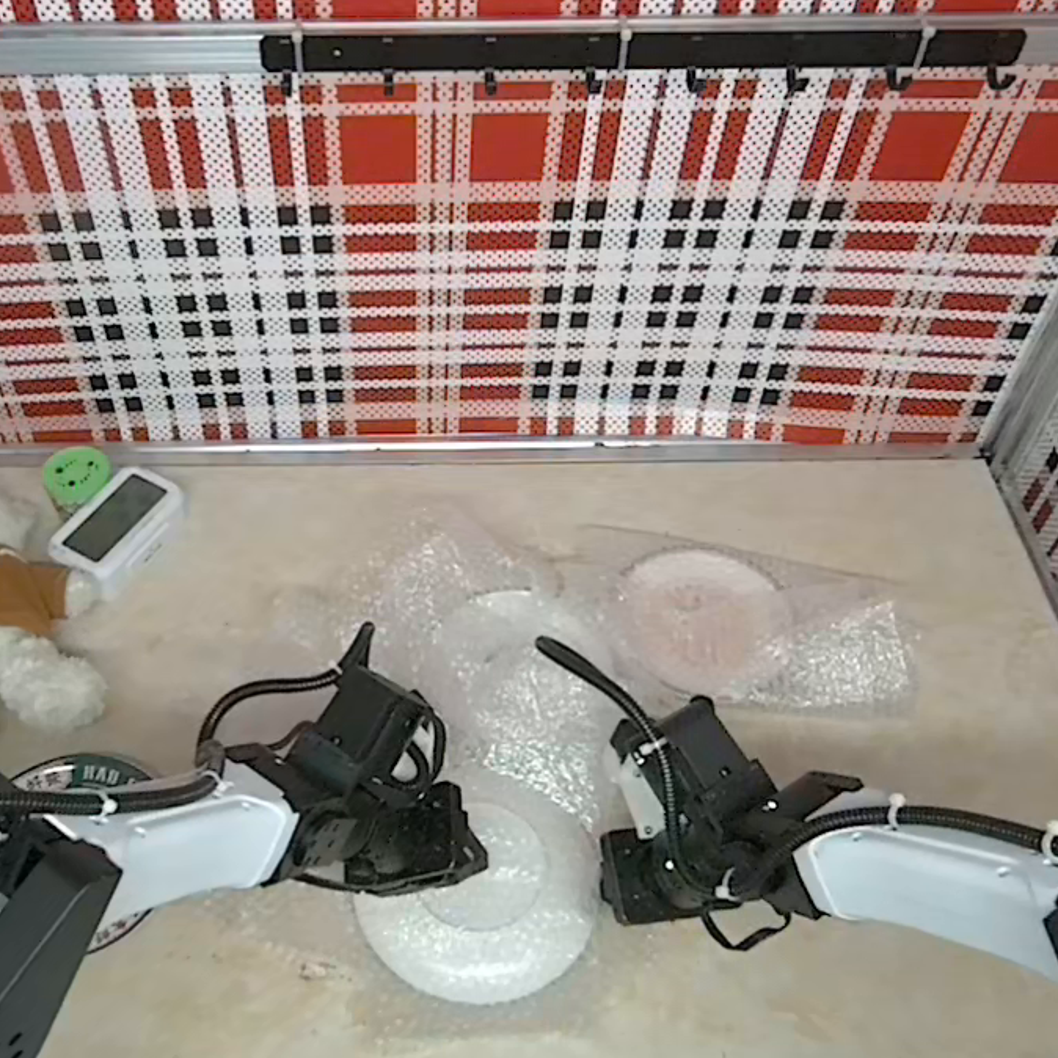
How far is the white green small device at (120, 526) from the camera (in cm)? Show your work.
Physical size ≈ 13.2 cm
Edges: (73, 573), (167, 479)
Apparent size = √((167 - 73)² + (573 - 479)²) = 133 px
Focal length ≈ 1150 px
Distance from the camera = focal length · physical size / apparent size = 1150 · 13.2 / 133 = 114.1 cm
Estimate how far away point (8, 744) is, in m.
0.996
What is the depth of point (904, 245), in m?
1.089
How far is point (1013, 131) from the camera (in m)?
0.996
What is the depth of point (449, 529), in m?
1.063
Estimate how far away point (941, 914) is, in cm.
56.7
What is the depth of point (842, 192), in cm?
105.3
